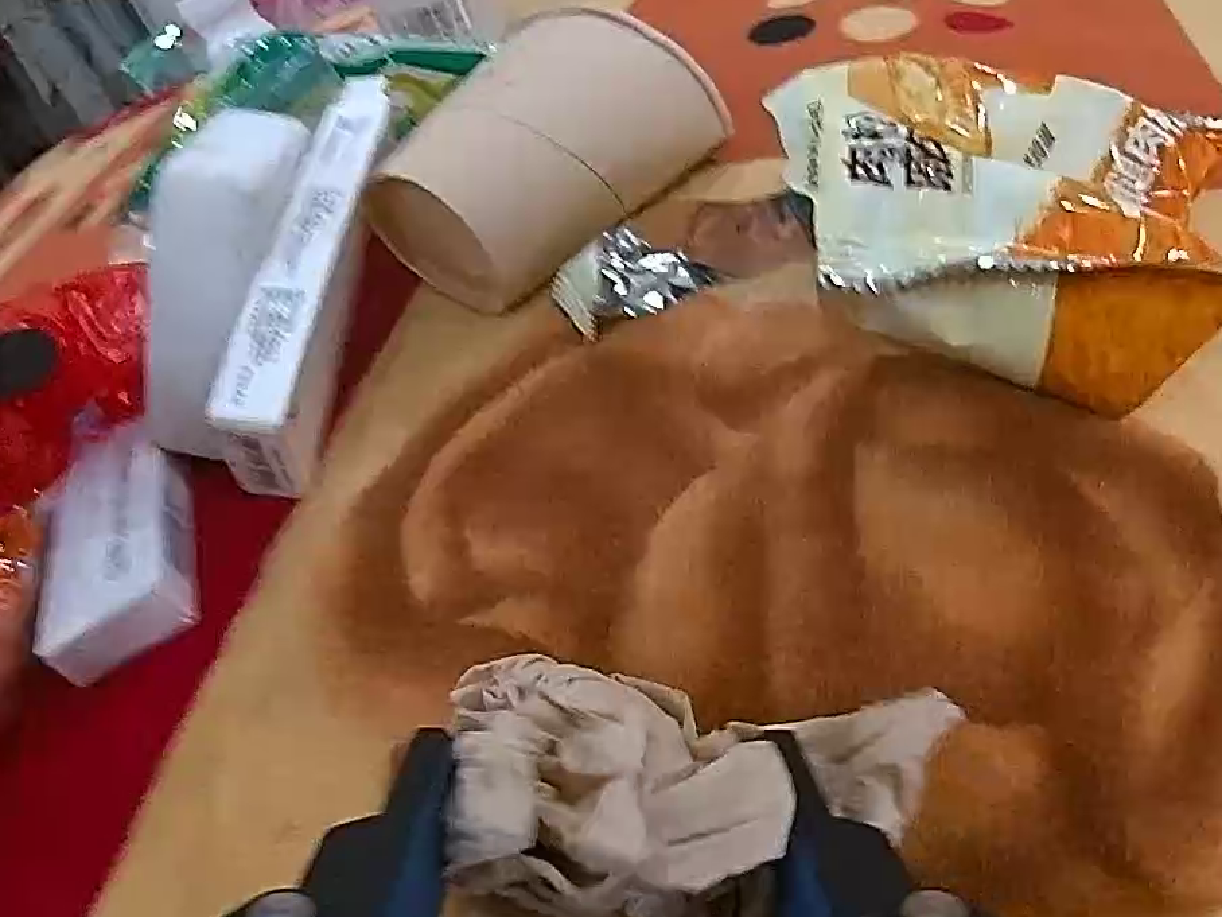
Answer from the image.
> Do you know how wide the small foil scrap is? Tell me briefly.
The small foil scrap: about 24 mm.
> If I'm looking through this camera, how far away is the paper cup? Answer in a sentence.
I'd say 201 mm.
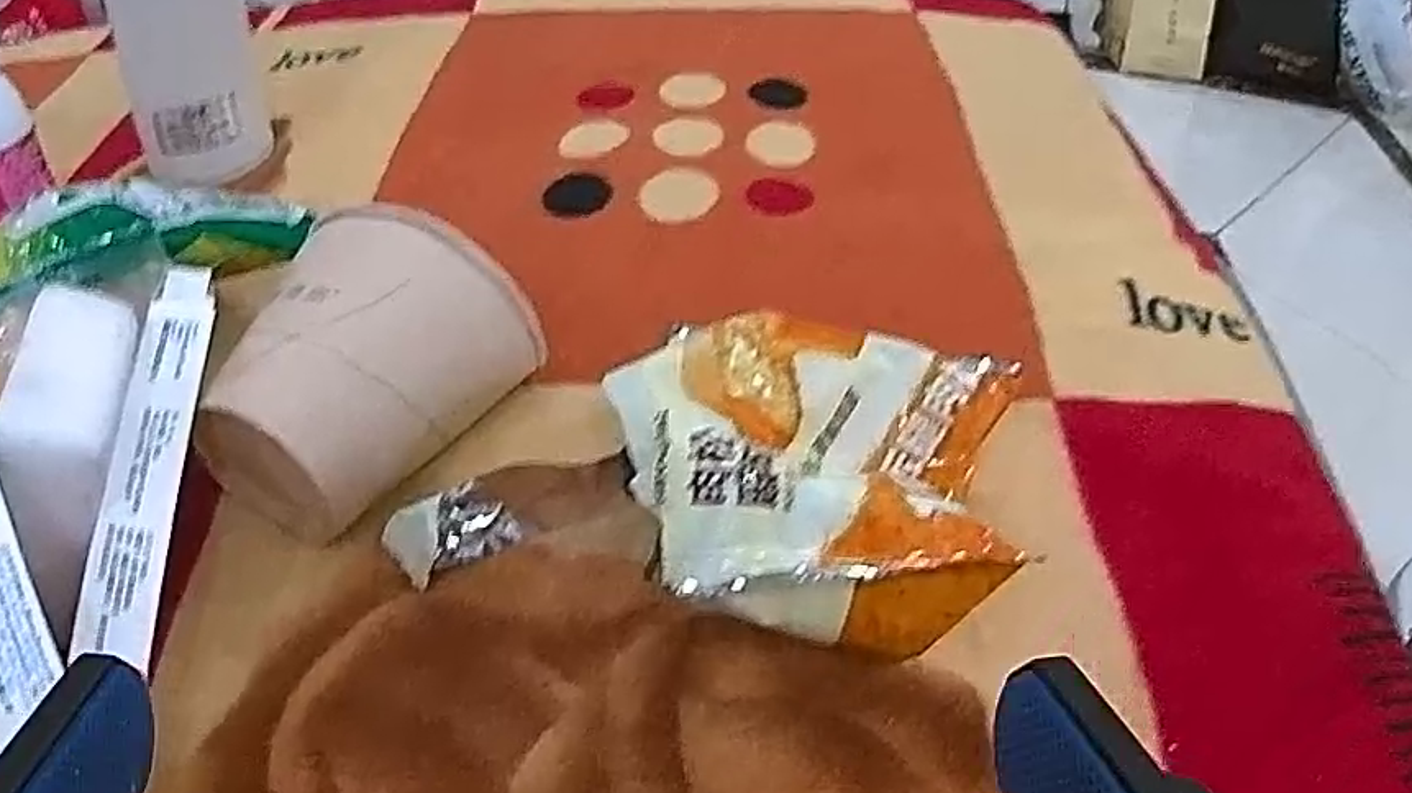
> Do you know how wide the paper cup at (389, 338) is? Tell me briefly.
The paper cup at (389, 338): about 67 mm.
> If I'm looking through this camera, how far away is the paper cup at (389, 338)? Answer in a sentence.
I'd say 276 mm.
